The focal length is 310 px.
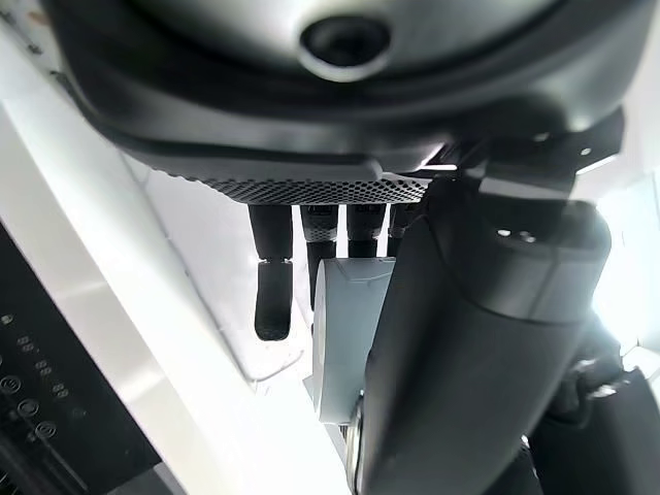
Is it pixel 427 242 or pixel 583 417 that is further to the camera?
pixel 583 417

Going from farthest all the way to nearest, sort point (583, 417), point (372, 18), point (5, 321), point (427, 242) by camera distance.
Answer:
point (5, 321) > point (583, 417) > point (427, 242) > point (372, 18)

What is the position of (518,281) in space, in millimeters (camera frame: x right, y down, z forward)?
(29, 4, 52)

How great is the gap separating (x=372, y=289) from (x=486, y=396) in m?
0.067

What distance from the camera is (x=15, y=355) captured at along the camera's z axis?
234 millimetres

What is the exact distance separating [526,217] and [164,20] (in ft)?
0.203

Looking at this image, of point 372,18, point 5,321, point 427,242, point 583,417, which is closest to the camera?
point 372,18

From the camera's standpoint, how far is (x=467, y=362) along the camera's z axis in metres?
0.061

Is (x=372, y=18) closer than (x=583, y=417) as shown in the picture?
Yes

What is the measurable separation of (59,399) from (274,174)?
0.311m

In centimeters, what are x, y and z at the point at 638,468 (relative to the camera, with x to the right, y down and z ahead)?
(10.3, 7.3, 10.7)

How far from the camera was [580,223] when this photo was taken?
0.053 m

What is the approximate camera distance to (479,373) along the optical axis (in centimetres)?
6.2

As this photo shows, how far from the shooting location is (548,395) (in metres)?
0.062

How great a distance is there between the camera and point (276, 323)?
151 mm

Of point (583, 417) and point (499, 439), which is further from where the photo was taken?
point (583, 417)

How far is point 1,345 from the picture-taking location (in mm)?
230

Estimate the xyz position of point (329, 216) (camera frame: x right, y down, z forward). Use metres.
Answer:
(-0.008, -0.022, 0.154)

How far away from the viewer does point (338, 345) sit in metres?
0.117

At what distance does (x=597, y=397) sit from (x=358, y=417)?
86 mm

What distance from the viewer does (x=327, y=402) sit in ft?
0.372

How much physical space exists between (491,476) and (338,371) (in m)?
0.057
